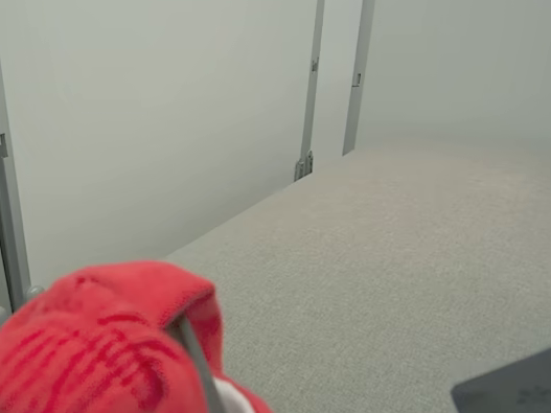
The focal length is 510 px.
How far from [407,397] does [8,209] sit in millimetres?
585

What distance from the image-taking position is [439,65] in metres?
1.419

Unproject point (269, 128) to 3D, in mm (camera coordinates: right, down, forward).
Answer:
(-22, -211, 1449)

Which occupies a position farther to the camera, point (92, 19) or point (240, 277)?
point (92, 19)

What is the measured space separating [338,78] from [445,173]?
2.129 feet

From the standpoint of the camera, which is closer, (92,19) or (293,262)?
(293,262)

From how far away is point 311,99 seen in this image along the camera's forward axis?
163.5 centimetres

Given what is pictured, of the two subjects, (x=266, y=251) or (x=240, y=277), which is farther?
(x=266, y=251)

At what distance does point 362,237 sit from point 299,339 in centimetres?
24.7

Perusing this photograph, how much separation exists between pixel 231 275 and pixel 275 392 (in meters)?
0.192

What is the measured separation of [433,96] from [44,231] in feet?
3.476

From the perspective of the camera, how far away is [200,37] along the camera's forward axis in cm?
106.1

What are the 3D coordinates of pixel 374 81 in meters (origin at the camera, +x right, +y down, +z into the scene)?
(0.256, -0.335, 1.517)

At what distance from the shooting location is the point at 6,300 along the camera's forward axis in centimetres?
73.1

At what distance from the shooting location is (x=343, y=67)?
154.8 cm

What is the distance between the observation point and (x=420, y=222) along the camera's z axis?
777mm

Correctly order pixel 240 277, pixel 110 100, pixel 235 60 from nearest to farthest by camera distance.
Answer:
pixel 240 277
pixel 110 100
pixel 235 60

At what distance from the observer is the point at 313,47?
5.167ft

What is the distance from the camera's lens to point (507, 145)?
4.191ft

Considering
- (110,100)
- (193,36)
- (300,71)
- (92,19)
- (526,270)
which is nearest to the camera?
(526,270)

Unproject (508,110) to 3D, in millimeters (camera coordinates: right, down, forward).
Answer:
(528, -219, 1367)

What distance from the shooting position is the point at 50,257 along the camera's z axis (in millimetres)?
802

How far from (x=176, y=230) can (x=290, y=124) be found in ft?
1.855
